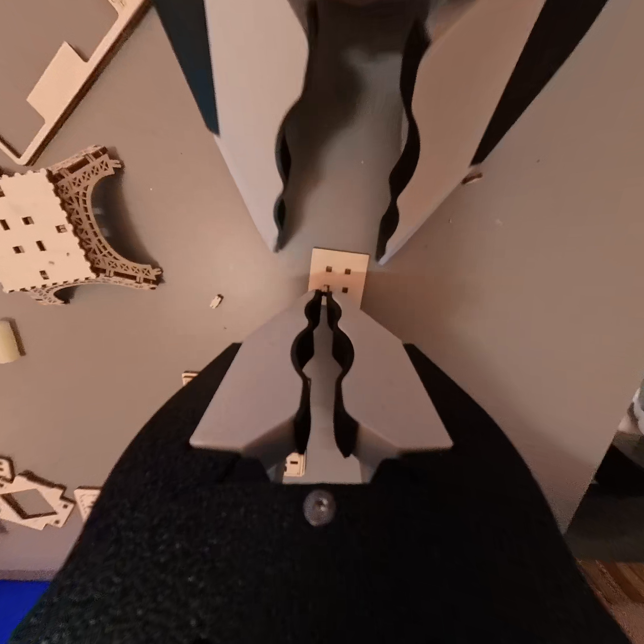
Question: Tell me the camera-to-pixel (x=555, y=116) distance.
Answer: 13.1 centimeters.

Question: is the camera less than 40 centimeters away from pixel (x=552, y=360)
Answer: yes

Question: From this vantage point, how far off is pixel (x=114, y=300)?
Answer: About 16.4 centimeters from the camera.

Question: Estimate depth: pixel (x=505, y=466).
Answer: That's 6.0 centimeters.

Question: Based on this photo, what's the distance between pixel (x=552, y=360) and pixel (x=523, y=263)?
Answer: It comes to 7.1 centimeters.

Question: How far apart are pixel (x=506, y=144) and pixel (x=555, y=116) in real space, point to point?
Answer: I get 2.4 centimeters.

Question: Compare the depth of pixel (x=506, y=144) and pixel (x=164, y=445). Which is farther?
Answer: The more distant is pixel (x=506, y=144).

